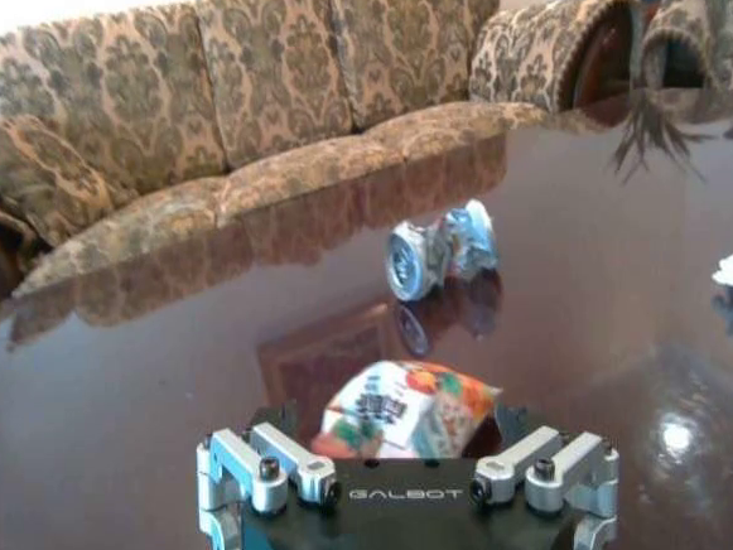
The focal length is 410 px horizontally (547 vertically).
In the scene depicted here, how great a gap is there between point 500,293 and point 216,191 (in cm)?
118.1

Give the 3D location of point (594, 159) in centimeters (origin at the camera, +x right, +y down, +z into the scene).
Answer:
(36.7, -13.9, 65.4)

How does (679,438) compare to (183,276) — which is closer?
(679,438)

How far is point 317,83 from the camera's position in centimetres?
164.6

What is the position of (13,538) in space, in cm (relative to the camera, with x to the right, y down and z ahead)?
(-23.6, 13.2, 27.5)

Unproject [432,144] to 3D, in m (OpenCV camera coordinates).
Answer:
(0.197, -0.293, 1.227)

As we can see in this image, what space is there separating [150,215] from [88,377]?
835mm

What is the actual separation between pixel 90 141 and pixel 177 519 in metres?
1.574

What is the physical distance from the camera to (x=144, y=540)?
0.833 ft

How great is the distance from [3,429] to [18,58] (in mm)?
1509

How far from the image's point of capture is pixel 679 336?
0.315 meters

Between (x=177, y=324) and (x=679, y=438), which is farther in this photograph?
(x=177, y=324)

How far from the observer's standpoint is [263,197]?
114.0 centimetres

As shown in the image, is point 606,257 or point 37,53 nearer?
point 606,257

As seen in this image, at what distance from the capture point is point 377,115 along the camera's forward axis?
1.685 m

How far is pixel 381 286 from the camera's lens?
46.3 cm

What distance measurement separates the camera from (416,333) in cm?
37.9

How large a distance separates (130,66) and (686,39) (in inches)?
70.55

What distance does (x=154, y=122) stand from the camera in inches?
60.17

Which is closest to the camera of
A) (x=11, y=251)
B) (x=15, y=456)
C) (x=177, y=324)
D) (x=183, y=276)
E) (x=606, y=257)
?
(x=15, y=456)

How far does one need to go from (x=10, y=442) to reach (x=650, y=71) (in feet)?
5.242

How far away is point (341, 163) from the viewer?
3.942 ft

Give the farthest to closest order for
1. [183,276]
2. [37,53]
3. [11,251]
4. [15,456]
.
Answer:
[37,53] > [11,251] > [183,276] > [15,456]
